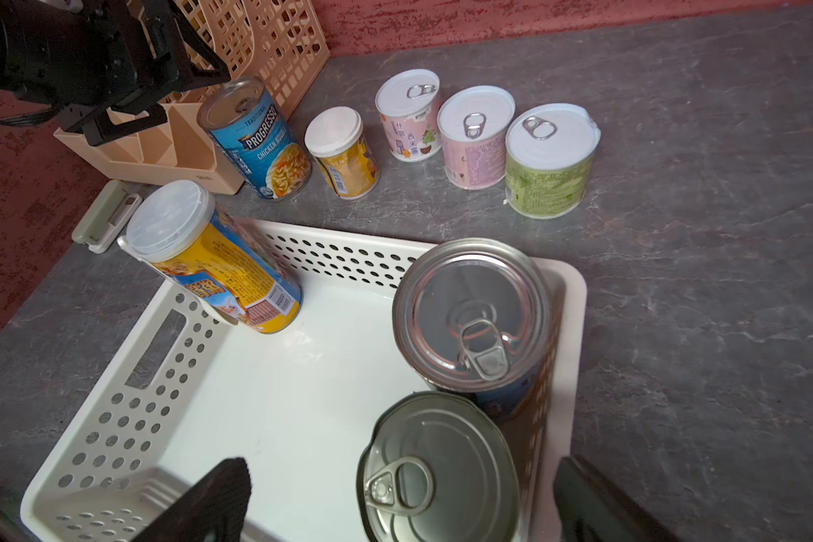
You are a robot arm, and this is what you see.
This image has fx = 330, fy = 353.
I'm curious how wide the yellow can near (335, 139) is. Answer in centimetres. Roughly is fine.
around 6 centimeters
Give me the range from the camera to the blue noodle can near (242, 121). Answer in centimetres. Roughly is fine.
around 36 centimeters
